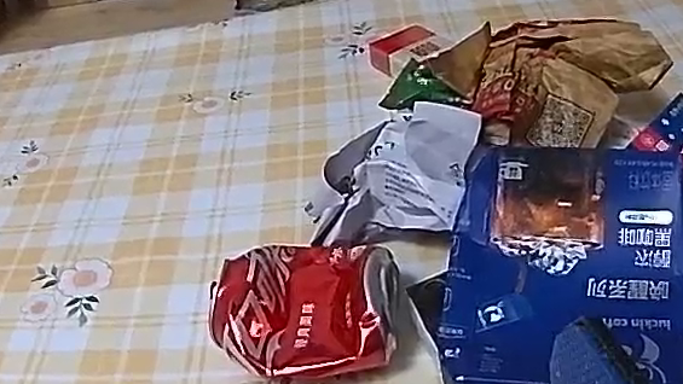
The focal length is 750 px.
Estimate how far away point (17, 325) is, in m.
0.466
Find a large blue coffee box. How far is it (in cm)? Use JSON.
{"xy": [561, 238], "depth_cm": 37.5}
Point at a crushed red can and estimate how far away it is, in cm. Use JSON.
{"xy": [306, 314], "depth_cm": 38.9}
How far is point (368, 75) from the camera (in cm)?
66.1
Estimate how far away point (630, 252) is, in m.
0.357
